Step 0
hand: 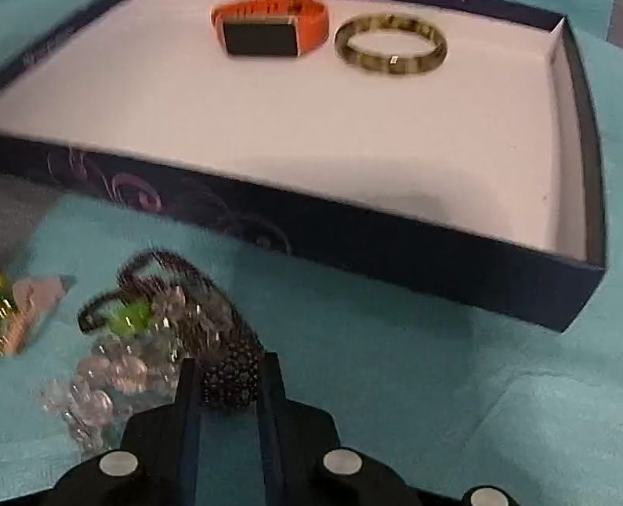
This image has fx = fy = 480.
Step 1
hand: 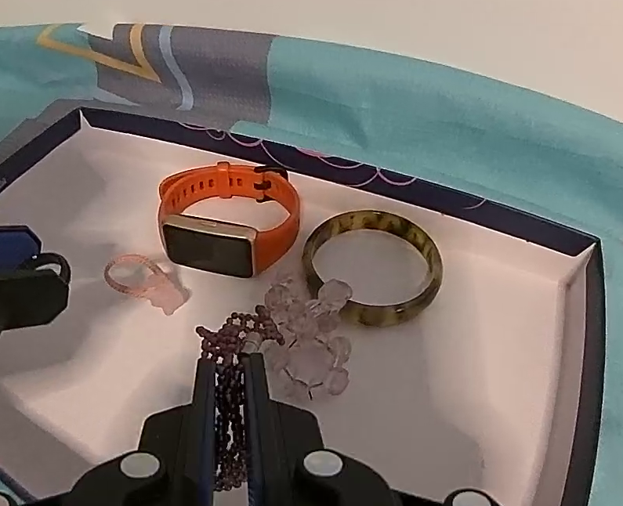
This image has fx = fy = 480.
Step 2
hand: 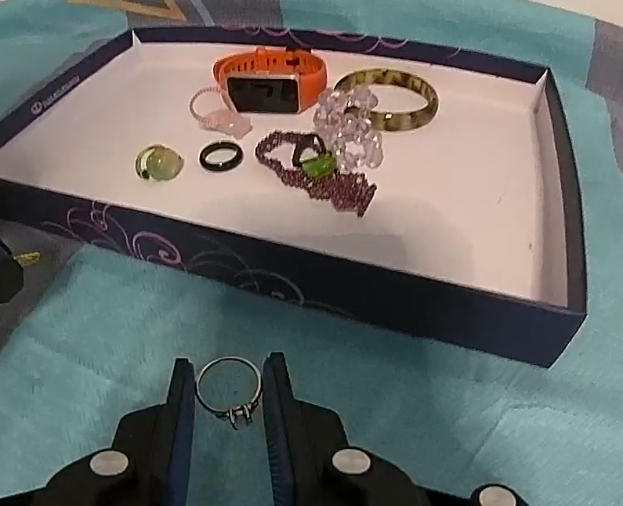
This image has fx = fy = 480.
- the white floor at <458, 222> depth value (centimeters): 20
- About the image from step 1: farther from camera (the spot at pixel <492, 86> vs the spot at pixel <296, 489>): spot at pixel <492, 86>
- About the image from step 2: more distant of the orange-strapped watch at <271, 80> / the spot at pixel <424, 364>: orange-strapped watch at <271, 80>
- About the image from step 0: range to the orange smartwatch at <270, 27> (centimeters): 23
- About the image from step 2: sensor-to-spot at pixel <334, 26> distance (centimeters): 36
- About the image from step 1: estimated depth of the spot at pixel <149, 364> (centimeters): 18
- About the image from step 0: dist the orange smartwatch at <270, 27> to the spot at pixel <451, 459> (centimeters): 21
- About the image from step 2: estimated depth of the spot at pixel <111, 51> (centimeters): 31
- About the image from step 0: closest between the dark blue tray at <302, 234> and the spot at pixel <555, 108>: dark blue tray at <302, 234>
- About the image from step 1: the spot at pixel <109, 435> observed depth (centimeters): 15
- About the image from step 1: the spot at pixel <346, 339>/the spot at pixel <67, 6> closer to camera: spot at pixel <346, 339>
